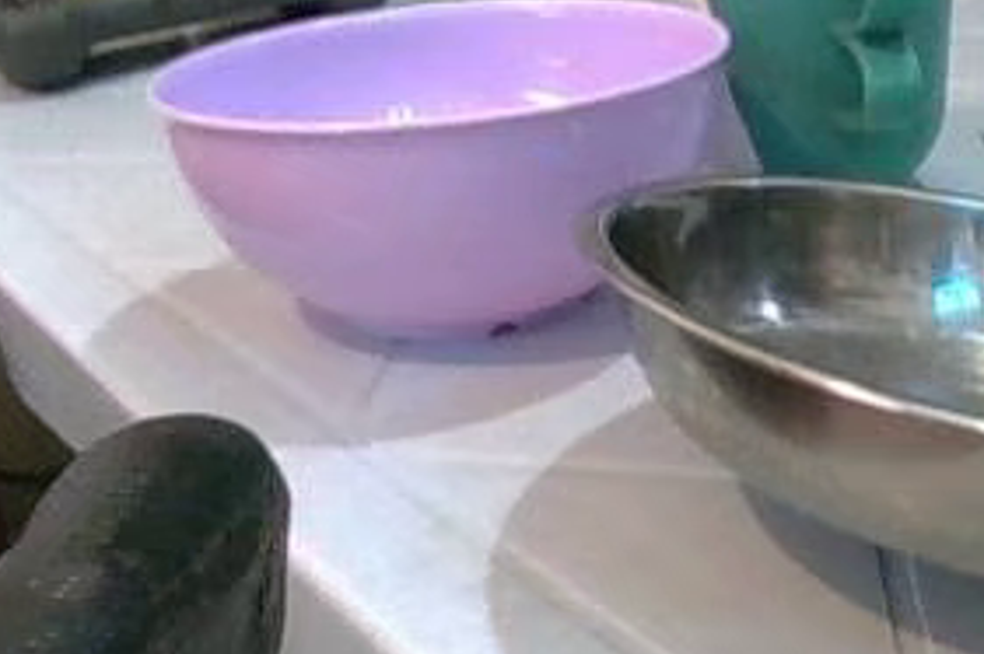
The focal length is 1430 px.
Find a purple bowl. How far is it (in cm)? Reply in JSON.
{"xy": [404, 159], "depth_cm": 30.3}
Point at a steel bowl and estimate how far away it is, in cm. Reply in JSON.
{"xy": [894, 358], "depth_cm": 30.6}
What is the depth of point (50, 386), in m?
0.401
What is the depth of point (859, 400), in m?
0.194
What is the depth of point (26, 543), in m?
0.079
